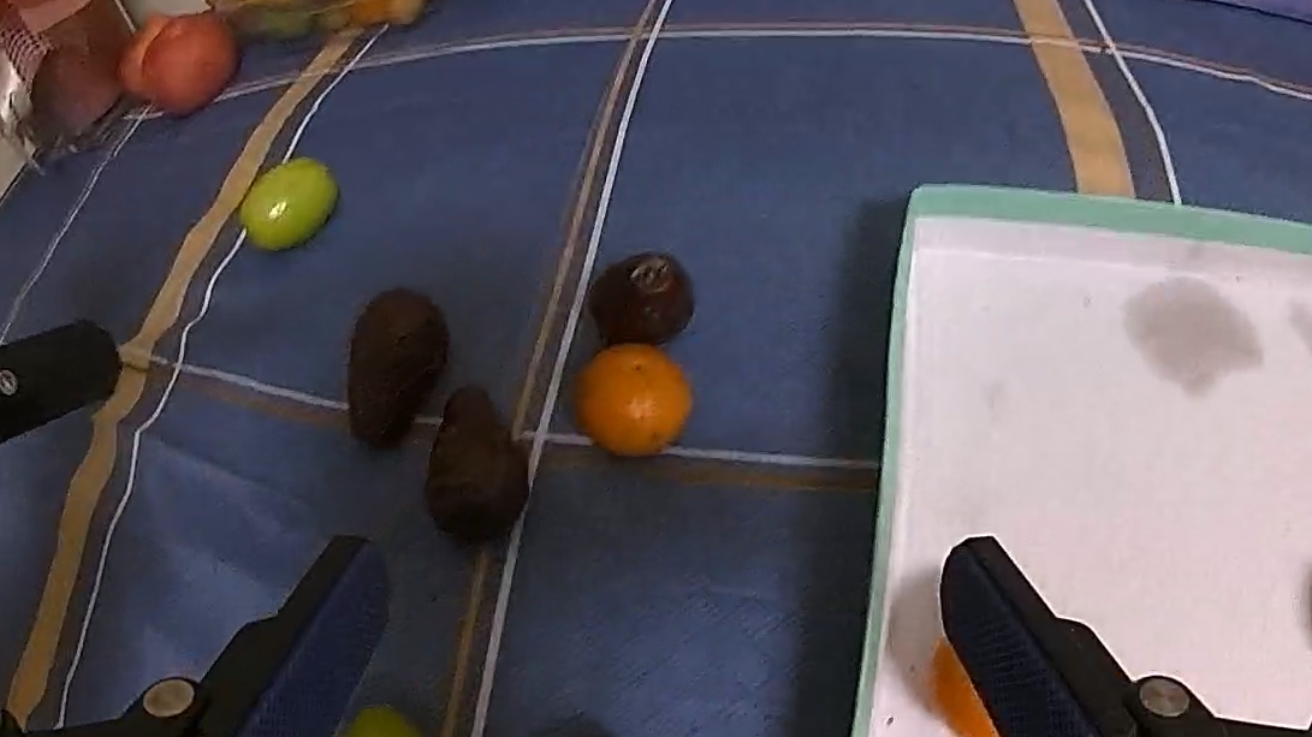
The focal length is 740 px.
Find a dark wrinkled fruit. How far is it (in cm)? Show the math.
Position in the image: (398, 348)
Opposite edges: (389, 445), (405, 289)
Size in pixels = √((405 − 389)² + (445 − 289)²) = 157 px
Actual size ≈ 5.6 cm
Distance = focal length × actual size ÷ size in pixels = 740 × 5.6 ÷ 157 = 26.4 cm
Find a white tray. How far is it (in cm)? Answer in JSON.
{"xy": [1206, 425], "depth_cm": 19.5}
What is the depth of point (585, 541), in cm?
22.3
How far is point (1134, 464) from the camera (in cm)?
19.6
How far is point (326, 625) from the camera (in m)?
0.084
